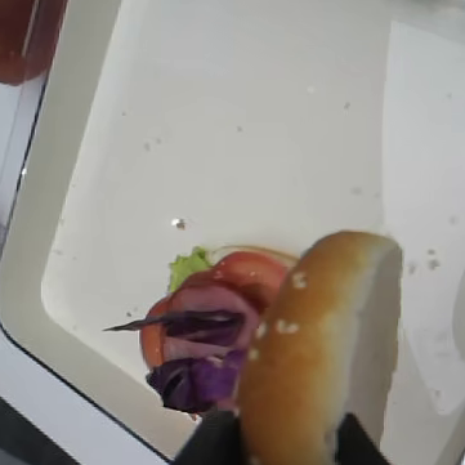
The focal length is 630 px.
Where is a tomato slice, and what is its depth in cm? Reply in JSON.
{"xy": [255, 275], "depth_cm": 26.4}
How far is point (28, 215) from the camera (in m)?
0.335
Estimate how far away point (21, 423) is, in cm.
38.8
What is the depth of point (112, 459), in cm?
35.0
